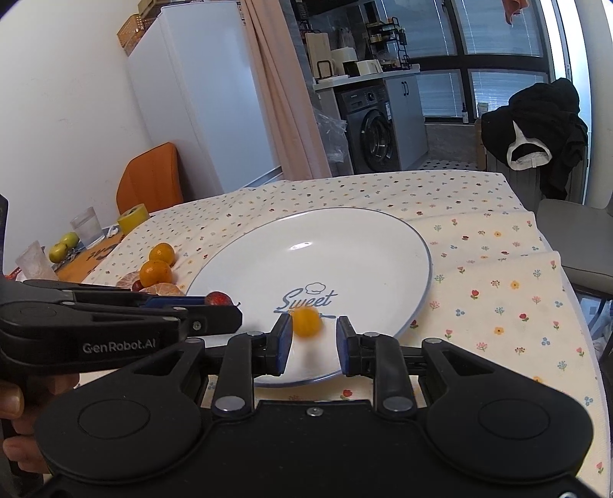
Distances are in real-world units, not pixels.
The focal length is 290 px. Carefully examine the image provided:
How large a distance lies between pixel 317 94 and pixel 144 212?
1230 millimetres

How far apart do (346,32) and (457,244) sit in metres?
2.721

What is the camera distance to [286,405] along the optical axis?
0.057 m

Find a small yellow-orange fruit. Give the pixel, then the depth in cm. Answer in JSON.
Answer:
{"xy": [305, 322], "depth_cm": 19.4}

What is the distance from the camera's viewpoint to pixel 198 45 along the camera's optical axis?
81.4 cm

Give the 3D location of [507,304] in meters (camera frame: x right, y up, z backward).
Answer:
(0.148, -0.039, -0.181)

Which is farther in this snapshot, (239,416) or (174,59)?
(174,59)

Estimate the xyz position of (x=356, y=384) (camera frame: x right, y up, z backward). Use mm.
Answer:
(27, -83, -167)

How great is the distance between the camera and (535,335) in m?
0.150

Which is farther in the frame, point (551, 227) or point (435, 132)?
point (435, 132)

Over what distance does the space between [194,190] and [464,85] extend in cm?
236.6

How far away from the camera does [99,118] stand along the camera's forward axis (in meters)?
0.990

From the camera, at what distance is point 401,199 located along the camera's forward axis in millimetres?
365

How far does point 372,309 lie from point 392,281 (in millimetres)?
29

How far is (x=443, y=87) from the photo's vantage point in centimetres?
212.4

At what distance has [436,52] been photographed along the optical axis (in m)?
1.945

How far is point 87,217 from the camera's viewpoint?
599mm

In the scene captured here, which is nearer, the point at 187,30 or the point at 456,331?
the point at 456,331
